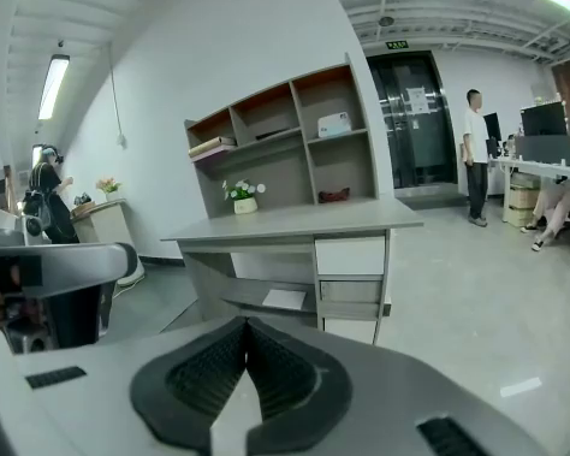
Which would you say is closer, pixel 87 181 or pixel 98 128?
pixel 98 128

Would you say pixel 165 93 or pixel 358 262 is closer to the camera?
pixel 358 262

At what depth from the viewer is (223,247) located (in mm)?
679

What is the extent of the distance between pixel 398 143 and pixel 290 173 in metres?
3.212

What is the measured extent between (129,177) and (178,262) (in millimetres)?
983

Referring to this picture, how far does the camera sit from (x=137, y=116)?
3.506 ft

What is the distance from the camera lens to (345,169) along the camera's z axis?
83.9 cm

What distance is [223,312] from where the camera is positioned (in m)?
1.047

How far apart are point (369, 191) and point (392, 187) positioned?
115 mm

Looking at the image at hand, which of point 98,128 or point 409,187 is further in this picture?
point 409,187

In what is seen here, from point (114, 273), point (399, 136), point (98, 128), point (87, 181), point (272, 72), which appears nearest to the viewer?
point (114, 273)

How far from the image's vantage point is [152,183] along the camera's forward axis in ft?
4.094

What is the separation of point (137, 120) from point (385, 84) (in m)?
3.893

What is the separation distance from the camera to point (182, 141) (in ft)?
3.412

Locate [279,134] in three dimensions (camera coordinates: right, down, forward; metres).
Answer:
(-0.015, -0.412, 0.749)

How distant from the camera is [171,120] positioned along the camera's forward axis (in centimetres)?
100.9

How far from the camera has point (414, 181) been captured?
3.105m

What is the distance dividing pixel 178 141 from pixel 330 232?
3.862ft

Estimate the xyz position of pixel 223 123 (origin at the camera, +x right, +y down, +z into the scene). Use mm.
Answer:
(-332, -597, 899)

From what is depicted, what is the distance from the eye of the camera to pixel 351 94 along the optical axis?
0.714m

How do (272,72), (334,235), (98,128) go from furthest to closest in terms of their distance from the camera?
(98,128), (272,72), (334,235)

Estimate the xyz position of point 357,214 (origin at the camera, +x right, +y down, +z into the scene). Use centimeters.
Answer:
(23.2, -4.2, 57.2)

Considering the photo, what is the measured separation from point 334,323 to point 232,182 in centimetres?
90.1
